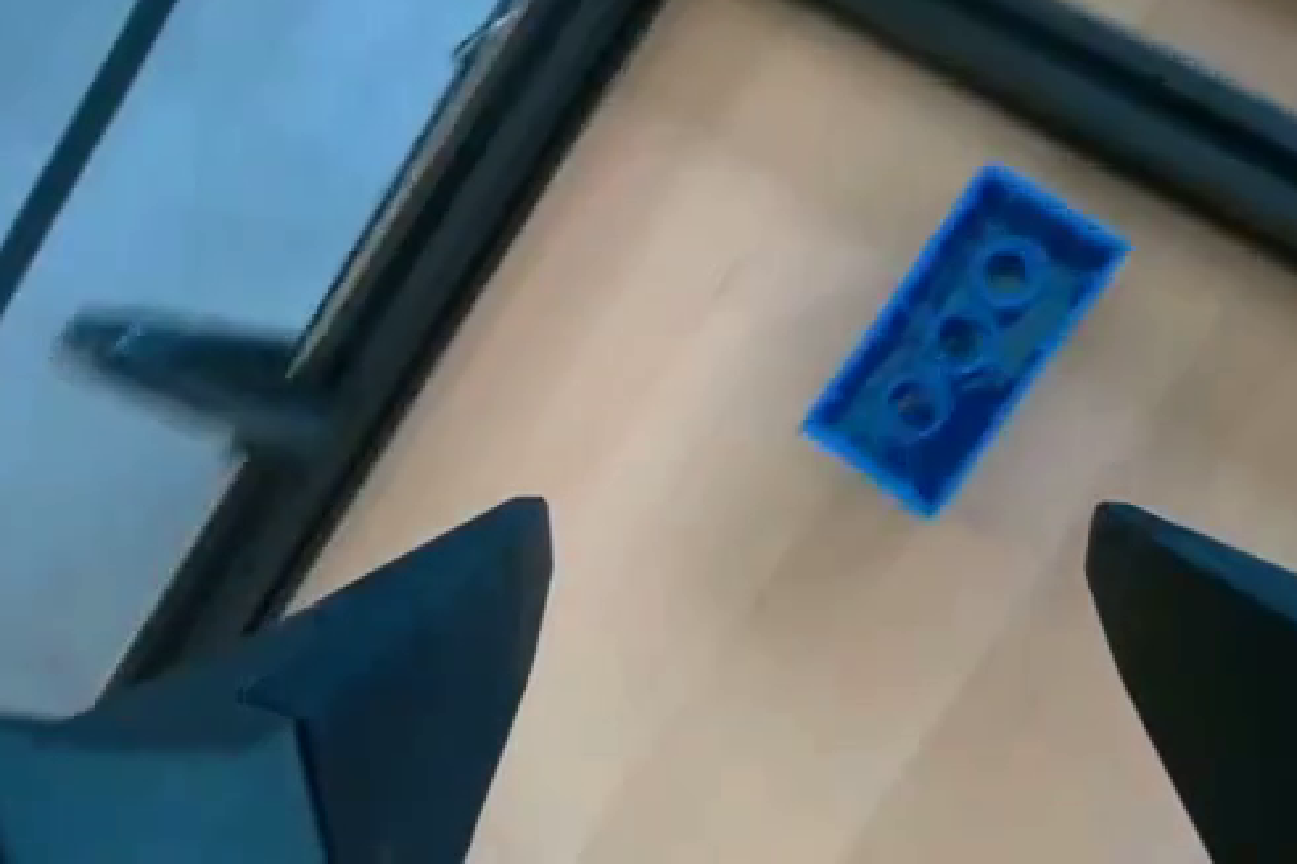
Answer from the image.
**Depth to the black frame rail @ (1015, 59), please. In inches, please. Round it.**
Roughly 7 in from the viewpoint.

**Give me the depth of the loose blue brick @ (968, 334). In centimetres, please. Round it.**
It's 17 cm away.

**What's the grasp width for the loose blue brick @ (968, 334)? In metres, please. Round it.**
Around 0.03 m, I'd say.

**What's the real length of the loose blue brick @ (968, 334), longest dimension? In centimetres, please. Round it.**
I'd say 7 cm.

